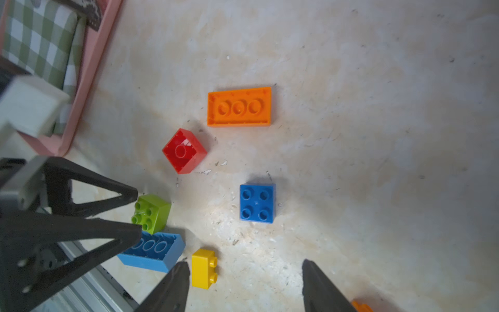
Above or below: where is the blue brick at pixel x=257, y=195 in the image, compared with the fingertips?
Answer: Above
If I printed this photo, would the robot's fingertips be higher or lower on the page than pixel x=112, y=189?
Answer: Lower
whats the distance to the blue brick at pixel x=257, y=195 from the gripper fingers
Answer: Approx. 2.7 in
